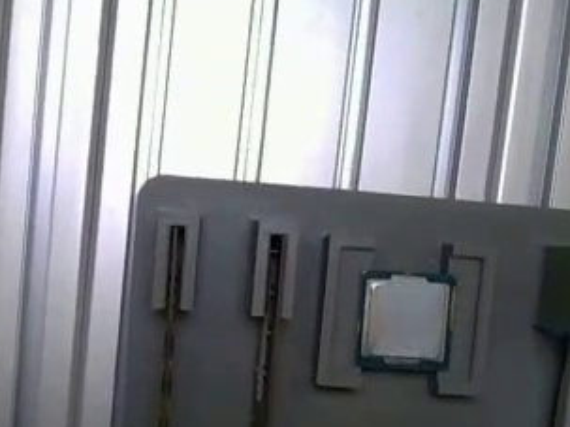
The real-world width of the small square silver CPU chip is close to thirty-three millimetres.
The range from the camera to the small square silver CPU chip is two hundred seventy-eight millimetres.
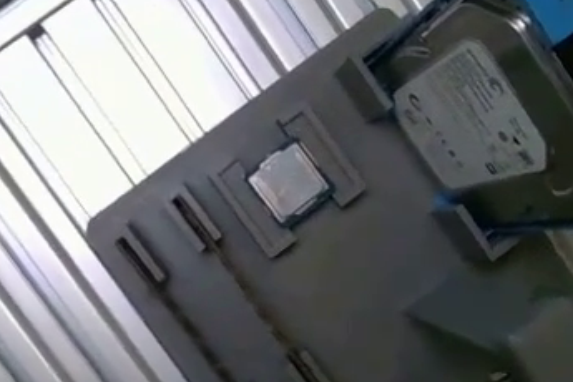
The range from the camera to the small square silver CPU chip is three hundred forty-four millimetres.
